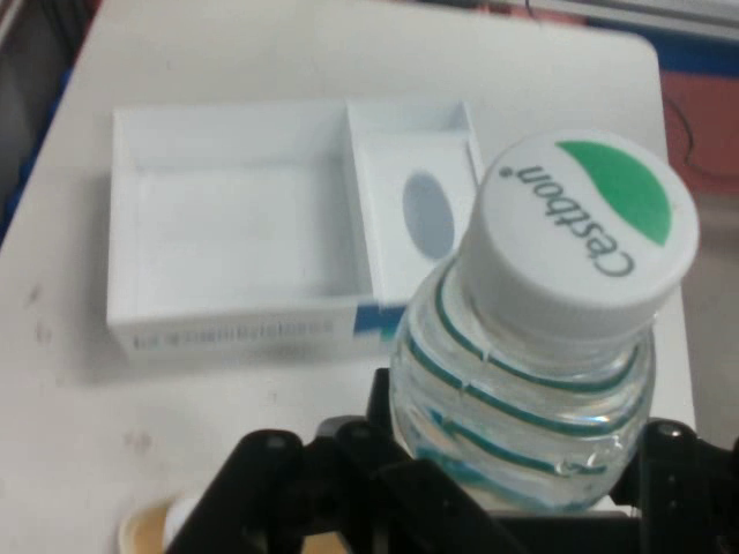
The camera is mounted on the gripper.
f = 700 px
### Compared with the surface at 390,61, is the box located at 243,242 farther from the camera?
no

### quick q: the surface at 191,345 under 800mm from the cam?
yes

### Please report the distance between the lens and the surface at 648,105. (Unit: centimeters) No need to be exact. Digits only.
76

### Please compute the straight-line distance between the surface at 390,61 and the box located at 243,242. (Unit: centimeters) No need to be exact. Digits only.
28

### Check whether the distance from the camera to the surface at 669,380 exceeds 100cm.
no

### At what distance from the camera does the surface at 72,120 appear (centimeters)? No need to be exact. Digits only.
68

